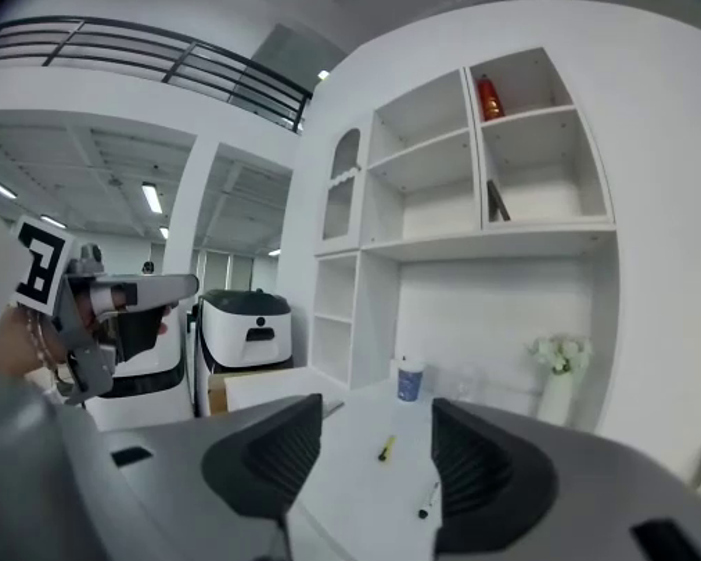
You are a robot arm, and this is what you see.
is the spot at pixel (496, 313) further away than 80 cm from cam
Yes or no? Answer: no
